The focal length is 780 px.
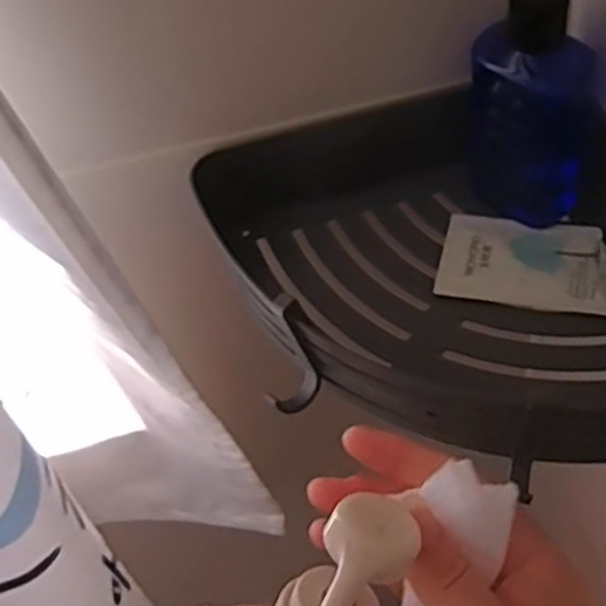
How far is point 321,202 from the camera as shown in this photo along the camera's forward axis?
47.4 centimetres

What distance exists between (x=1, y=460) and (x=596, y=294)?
0.307 metres

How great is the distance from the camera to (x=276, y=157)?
1.513 ft

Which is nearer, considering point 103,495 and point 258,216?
point 258,216

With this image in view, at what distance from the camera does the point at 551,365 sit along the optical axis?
0.389 metres

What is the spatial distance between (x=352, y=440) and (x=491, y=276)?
6.45 inches

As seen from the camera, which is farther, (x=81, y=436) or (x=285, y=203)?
(x=81, y=436)

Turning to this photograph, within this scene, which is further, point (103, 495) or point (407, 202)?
point (103, 495)

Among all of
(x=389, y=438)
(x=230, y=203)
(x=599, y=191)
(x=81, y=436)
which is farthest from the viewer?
(x=81, y=436)

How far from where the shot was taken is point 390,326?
0.417 m

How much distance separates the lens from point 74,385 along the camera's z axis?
2.006 ft

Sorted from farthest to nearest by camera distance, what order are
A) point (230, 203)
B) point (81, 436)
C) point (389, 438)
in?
point (81, 436) → point (230, 203) → point (389, 438)

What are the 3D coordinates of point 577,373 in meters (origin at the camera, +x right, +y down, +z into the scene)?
(0.139, 0.035, 0.381)

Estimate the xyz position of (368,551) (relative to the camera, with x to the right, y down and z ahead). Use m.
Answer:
(0.020, 0.072, 0.222)

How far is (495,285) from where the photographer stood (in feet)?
1.347

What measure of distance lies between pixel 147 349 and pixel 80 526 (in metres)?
0.116

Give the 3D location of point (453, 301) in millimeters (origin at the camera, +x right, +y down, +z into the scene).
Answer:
(81, -1, 413)

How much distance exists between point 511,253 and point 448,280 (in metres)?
0.039

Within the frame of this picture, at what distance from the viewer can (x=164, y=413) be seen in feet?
1.948

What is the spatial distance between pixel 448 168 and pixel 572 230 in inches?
3.24

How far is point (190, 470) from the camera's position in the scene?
673 mm

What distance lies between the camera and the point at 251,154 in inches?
17.98

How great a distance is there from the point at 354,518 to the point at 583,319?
212 millimetres
